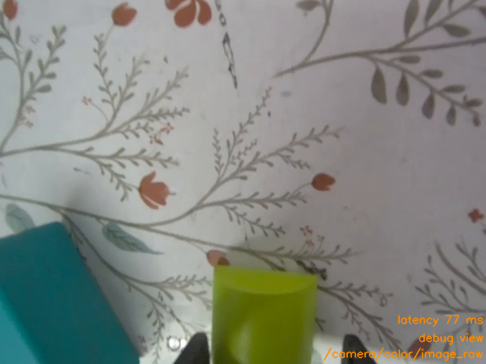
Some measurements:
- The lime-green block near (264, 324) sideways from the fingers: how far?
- Left by 0.4 centimeters.
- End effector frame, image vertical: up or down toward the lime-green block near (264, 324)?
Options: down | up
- up
